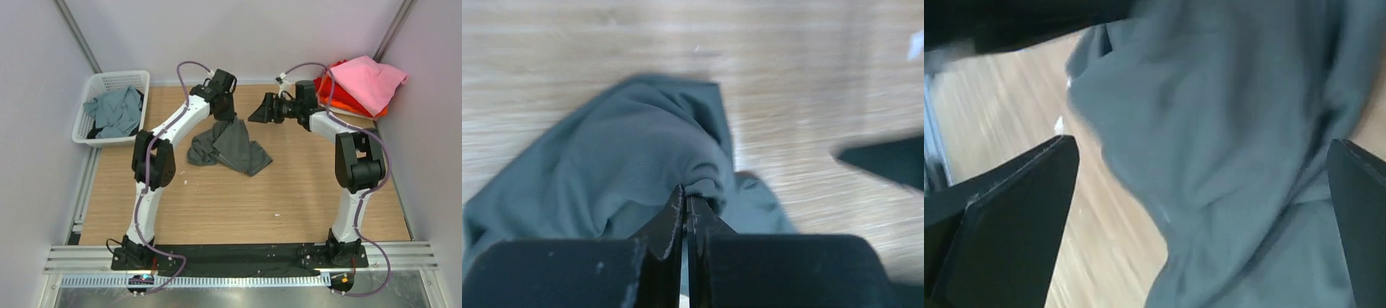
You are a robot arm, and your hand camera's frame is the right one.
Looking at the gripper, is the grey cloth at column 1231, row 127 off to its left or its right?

right

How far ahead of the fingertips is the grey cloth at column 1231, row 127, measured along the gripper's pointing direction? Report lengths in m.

0.077

